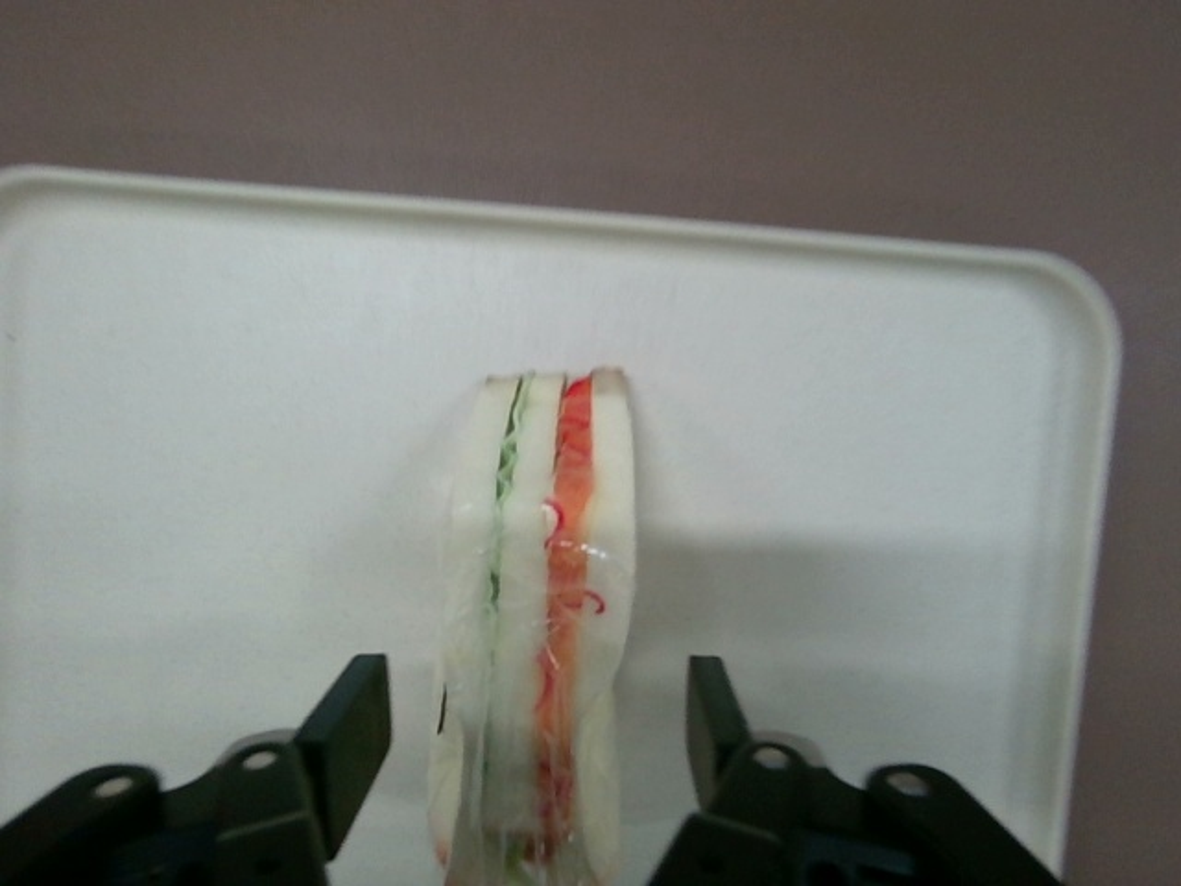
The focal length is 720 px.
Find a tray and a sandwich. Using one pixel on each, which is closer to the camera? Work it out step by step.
Tray: pixel (224, 370), depth: about 23.1 cm
Sandwich: pixel (545, 611), depth: about 17.2 cm
Comparison: 17.2 < 23.1
Answer: sandwich
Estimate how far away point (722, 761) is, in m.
0.116
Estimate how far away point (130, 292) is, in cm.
22.9
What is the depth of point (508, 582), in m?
0.172
